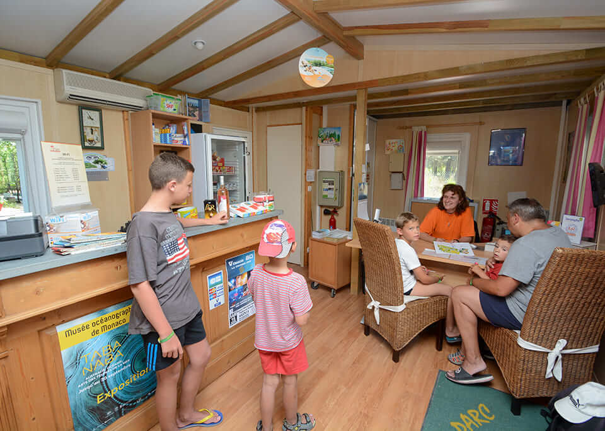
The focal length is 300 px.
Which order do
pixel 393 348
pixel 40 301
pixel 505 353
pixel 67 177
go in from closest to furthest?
pixel 40 301, pixel 67 177, pixel 505 353, pixel 393 348

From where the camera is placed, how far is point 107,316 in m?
1.42

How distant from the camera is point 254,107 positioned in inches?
178

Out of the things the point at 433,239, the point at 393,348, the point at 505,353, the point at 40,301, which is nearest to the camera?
the point at 40,301

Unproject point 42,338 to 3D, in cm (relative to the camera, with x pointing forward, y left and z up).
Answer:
(121, 106, -50)

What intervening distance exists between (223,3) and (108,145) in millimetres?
1811

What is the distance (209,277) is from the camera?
1.96m

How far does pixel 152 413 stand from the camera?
5.40ft

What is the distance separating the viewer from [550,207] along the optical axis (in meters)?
4.10

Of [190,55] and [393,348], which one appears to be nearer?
[393,348]

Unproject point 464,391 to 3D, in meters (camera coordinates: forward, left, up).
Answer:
(1.95, -1.06, -1.16)

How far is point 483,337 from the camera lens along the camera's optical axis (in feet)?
6.66

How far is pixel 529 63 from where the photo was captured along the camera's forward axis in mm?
2449

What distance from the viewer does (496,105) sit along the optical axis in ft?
13.7

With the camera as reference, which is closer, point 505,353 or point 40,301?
point 40,301

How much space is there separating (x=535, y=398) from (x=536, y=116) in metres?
3.86

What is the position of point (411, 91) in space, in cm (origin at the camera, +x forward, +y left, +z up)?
(349, -127, 146)

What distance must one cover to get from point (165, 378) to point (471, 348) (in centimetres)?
191

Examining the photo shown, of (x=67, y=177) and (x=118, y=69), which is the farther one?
(x=118, y=69)

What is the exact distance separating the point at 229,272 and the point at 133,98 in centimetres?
216

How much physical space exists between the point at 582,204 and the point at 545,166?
74.5 inches

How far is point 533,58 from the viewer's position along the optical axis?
2430mm

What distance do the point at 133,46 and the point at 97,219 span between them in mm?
1881
